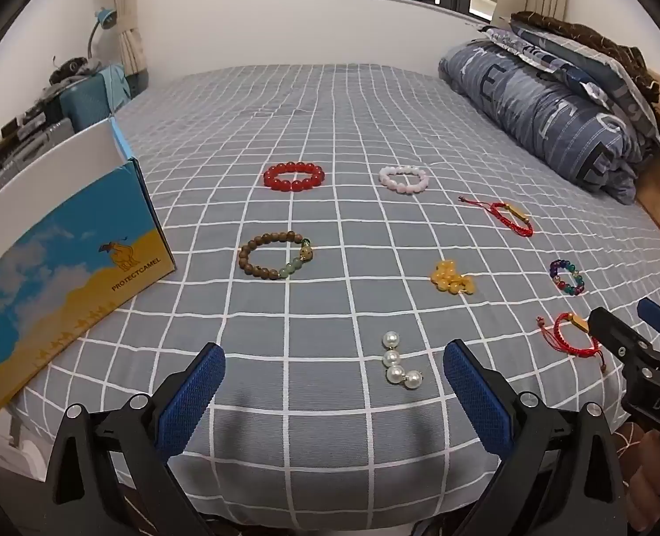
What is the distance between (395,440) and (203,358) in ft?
0.396

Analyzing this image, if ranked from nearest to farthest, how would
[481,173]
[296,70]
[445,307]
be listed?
1. [445,307]
2. [481,173]
3. [296,70]

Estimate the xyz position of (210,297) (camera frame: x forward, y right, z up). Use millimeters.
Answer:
(210, -99, -24)

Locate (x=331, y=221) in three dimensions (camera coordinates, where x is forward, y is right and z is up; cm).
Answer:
(27.6, 0.1, 4.7)

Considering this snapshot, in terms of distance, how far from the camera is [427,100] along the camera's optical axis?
30.81 inches

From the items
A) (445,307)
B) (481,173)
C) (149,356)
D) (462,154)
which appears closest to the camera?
(149,356)

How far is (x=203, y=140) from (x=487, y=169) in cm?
55.9

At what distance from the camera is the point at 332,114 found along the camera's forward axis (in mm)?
592

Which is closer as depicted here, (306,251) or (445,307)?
(445,307)

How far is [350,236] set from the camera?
262mm

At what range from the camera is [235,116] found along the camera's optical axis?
23.01 inches

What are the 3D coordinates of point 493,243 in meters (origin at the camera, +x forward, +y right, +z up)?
(0.272, 0.189, 0.029)

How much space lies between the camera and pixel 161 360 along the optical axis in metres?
0.164

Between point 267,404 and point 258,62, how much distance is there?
1.302 meters

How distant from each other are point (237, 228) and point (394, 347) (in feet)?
0.620

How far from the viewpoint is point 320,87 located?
0.792m

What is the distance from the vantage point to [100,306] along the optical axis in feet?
0.582

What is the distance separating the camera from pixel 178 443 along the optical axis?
0.061m

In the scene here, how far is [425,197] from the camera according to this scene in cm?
32.3

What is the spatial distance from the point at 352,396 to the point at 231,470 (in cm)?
9.1

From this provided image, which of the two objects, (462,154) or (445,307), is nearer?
(445,307)

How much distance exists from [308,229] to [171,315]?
0.152 metres

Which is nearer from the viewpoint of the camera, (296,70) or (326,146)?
(326,146)
